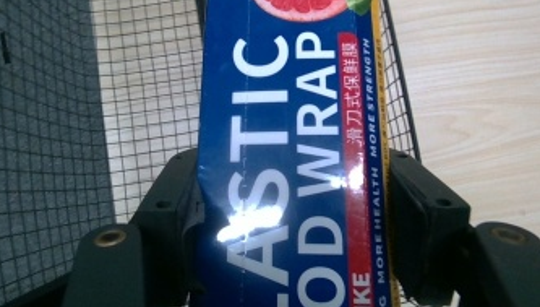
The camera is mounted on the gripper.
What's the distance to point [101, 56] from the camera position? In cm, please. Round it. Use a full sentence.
The distance between the lens and point [101, 56] is 36 cm.

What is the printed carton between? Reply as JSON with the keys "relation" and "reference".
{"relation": "between", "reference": "the two black gripper fingers"}

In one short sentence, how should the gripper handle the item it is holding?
Grip it firmly but gently by its sides so the carton isn't crushed.

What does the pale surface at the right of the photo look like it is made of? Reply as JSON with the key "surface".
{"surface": "light wood"}

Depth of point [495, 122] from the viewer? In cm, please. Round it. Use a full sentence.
The distance from the camera to point [495, 122] is 38 cm.

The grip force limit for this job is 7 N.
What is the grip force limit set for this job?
7 N

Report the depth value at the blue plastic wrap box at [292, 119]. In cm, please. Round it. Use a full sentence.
The scene depth at the blue plastic wrap box at [292, 119] is 9 cm.

